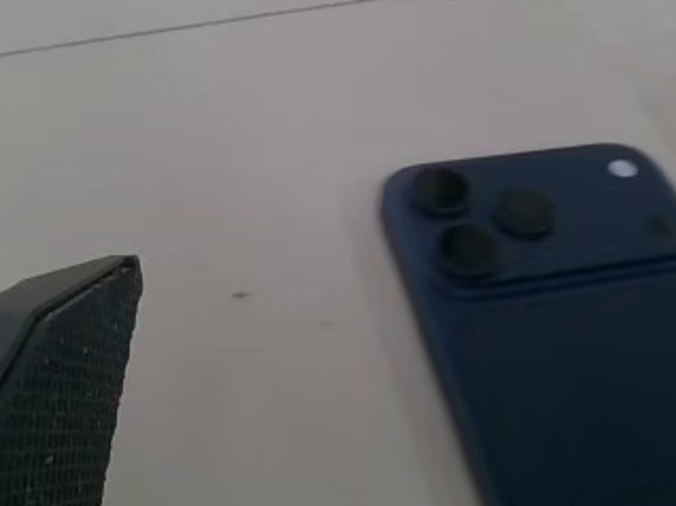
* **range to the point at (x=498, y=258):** 19.4 centimetres
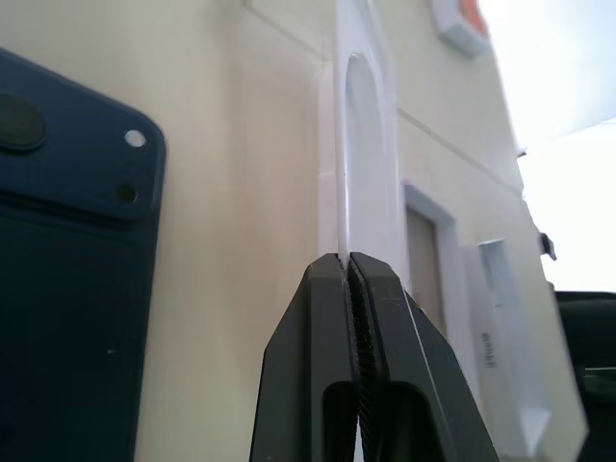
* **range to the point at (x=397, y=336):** 6.4 centimetres
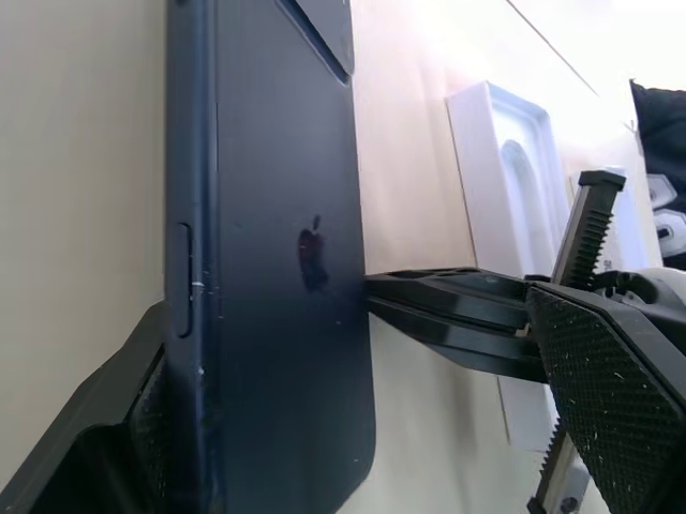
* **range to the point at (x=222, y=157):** 7.3 centimetres
